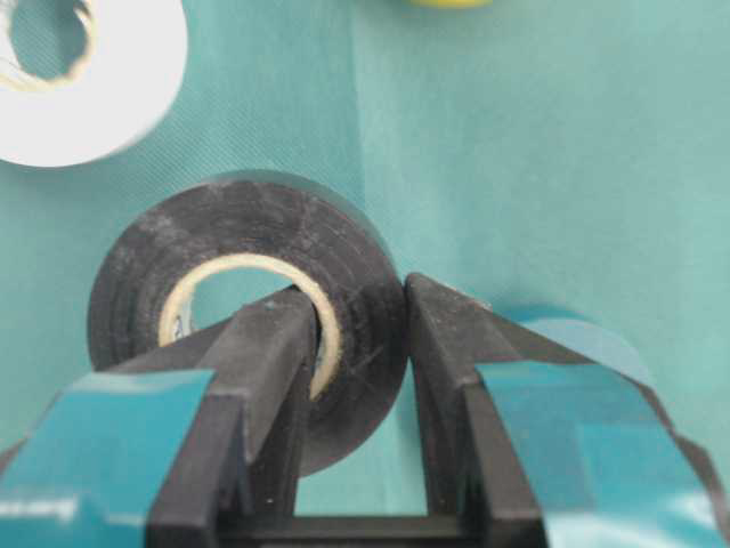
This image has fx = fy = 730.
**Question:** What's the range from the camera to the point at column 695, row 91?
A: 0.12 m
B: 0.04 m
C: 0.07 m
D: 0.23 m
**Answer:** D: 0.23 m

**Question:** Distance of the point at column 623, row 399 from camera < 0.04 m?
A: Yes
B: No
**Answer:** B: No

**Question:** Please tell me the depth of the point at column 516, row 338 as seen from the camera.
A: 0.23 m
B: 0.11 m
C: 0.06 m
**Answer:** B: 0.11 m

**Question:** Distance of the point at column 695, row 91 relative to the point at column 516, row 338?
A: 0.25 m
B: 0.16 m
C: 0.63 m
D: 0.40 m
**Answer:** B: 0.16 m

